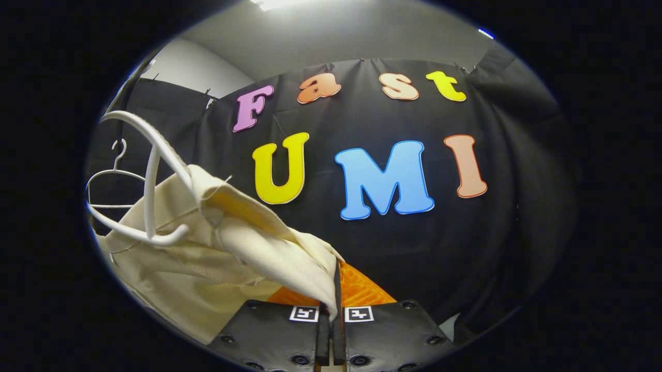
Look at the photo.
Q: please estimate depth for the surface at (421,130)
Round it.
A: 54 centimetres or so.
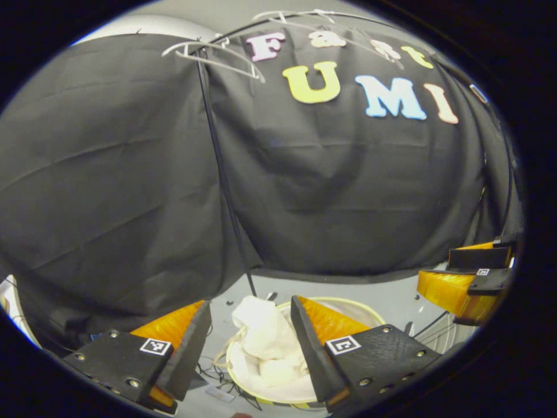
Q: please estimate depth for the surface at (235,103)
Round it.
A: 86 centimetres or so.
